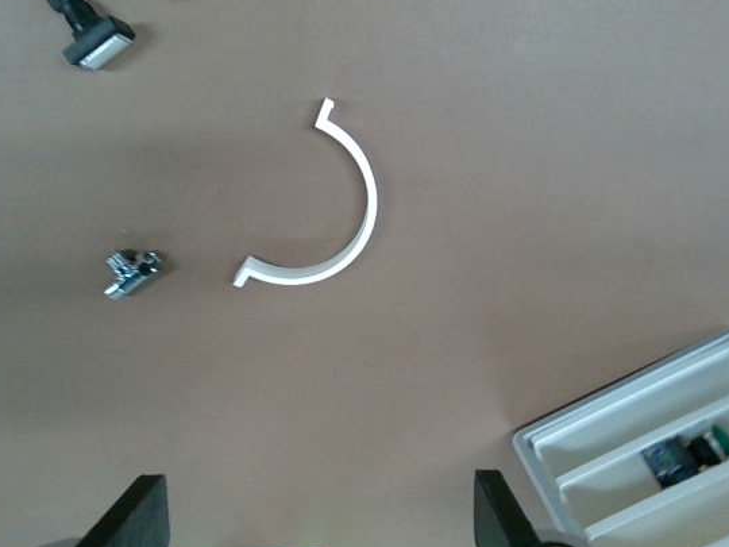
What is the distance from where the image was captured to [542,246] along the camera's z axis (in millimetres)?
528

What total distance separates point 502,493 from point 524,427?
0.52 meters

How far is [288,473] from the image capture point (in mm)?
614

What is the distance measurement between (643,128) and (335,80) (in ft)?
0.95

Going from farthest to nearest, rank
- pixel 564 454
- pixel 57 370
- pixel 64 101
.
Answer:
pixel 564 454 → pixel 57 370 → pixel 64 101

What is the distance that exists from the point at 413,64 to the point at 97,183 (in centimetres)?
30.5

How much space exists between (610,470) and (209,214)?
471 millimetres

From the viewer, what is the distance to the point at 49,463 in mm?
588

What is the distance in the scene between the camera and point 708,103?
1.595 ft

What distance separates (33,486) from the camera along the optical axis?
0.60 metres

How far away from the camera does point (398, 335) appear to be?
0.55 meters

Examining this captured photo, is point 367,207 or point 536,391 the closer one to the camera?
point 367,207

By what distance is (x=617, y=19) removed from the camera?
1.494ft

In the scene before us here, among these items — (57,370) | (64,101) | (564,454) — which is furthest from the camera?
(564,454)

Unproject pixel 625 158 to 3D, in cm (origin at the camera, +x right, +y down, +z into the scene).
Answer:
(24.8, -10.9, 50.0)

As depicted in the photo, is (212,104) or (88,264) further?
(88,264)

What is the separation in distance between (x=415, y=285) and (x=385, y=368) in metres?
0.10

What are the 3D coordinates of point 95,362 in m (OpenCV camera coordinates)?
(-0.285, 0.094, 0.544)

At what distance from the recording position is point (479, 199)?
506 mm

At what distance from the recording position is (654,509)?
458 millimetres

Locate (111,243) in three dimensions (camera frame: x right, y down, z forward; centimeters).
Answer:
(-24.4, -2.9, 49.9)

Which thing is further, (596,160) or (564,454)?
(564,454)

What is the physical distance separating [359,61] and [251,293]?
24.2 centimetres
